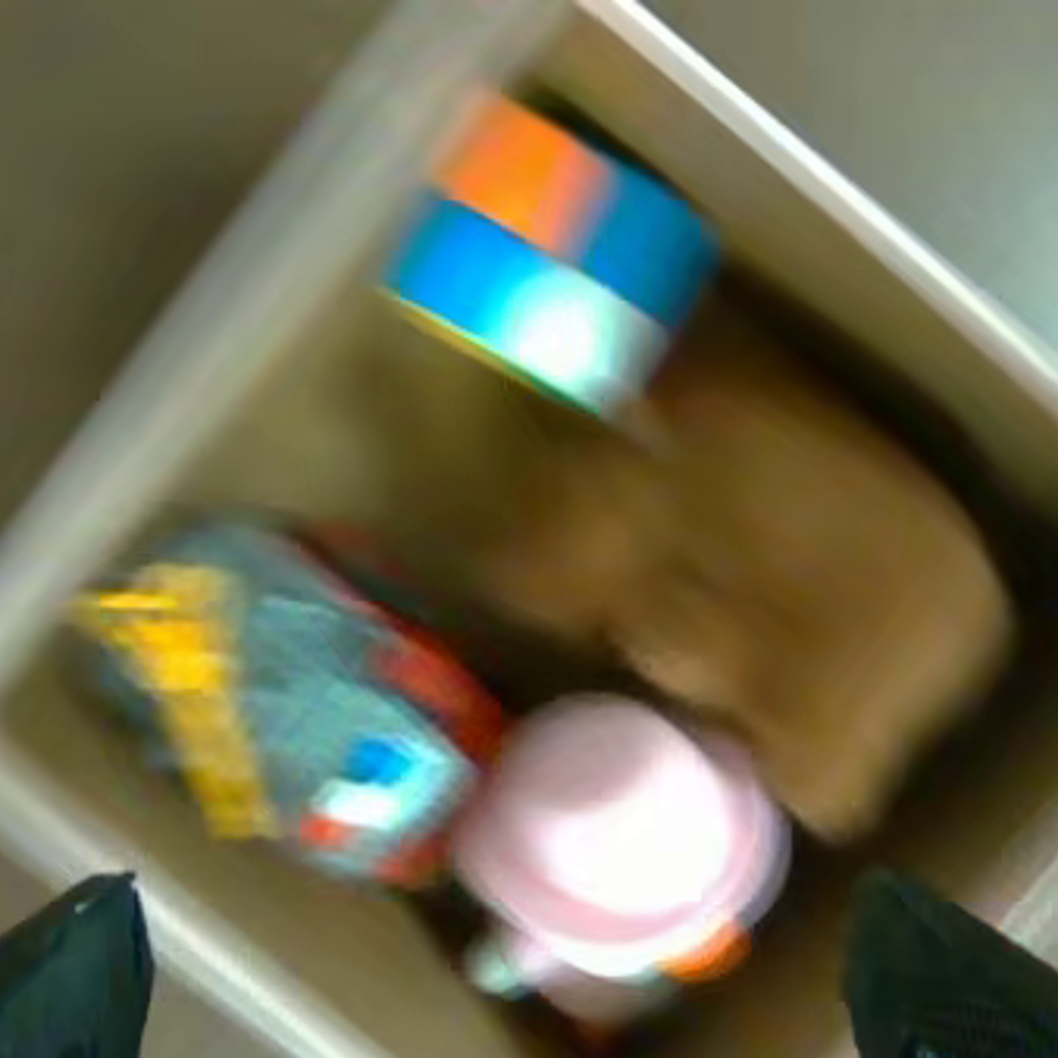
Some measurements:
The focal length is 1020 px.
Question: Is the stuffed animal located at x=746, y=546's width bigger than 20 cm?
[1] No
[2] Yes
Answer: 1

